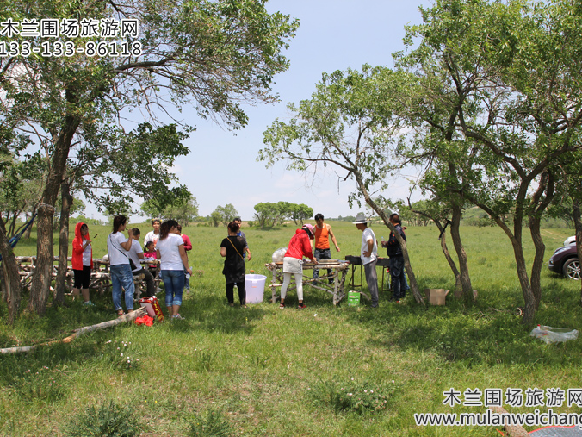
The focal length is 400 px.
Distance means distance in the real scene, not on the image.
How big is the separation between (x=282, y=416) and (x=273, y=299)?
4935mm

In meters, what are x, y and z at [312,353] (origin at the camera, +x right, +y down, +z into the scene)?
(0.30, 1.93, 5.77)

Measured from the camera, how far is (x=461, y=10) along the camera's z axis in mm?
7029

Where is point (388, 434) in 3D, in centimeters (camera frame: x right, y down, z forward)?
(91, 200, 374)

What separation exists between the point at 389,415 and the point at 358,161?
6.05 metres

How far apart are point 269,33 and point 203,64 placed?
1.34 m

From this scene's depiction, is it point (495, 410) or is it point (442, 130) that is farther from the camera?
point (442, 130)

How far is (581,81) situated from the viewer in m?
5.27

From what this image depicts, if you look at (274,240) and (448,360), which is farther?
(274,240)

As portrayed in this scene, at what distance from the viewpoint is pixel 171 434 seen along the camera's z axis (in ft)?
12.2

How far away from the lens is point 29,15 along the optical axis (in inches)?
223

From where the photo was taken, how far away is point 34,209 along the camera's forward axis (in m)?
8.11

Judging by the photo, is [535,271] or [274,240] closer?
[535,271]

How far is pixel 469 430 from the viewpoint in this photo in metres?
3.78

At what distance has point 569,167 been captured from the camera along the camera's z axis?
18.6 feet

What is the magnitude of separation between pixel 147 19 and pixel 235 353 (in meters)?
6.07

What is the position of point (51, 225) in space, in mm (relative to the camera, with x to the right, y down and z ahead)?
(-4065, 118, 6909)

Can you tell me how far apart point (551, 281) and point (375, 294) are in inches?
237

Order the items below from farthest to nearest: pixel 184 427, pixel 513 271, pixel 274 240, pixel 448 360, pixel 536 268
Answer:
pixel 274 240
pixel 513 271
pixel 536 268
pixel 448 360
pixel 184 427

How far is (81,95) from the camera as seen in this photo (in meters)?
6.43

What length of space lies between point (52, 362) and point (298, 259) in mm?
4710

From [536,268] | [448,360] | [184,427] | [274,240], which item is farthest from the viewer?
[274,240]

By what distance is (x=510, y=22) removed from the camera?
5741 millimetres
